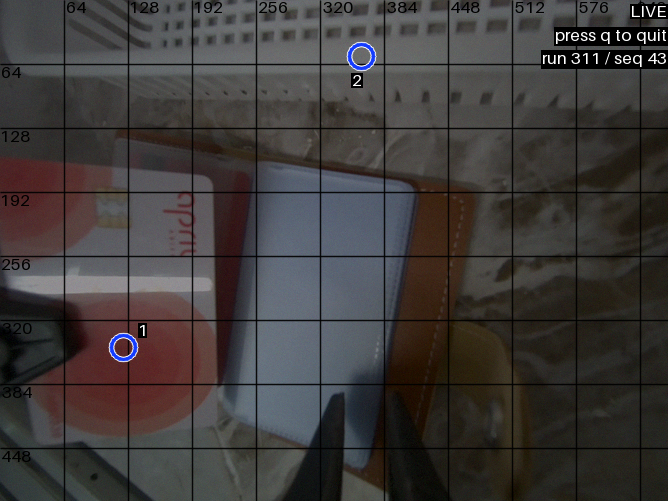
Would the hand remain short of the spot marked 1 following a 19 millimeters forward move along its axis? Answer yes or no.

No.

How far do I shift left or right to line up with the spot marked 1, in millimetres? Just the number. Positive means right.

-79

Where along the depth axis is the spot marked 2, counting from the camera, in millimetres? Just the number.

64

